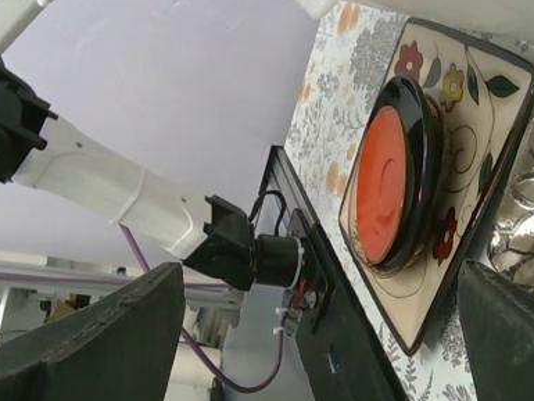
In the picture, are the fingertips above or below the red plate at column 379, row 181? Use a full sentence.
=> The fingertips appear below the red plate at column 379, row 181 in the picture.
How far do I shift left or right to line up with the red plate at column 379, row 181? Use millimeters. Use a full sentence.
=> I need to move sideways to line up with the red plate, and the move is 42 mm right.
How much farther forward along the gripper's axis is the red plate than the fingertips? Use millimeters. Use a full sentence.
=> To be level with the red plate, the gripper must still advance 209 mm.
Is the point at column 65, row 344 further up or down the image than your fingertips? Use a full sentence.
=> In the image, the point at column 65, row 344 appears further down.
